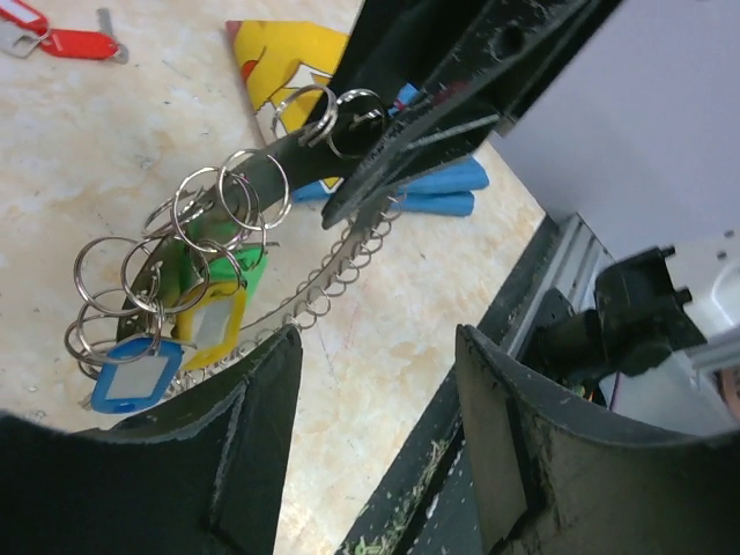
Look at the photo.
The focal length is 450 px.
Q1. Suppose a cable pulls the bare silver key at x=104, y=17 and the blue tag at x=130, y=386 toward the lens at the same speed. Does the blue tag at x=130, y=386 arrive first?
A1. yes

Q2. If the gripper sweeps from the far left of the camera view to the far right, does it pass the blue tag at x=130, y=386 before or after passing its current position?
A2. before

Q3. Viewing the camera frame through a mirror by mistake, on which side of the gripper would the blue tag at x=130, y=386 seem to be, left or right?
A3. right

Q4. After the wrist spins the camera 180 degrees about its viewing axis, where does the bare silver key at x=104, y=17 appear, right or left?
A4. right

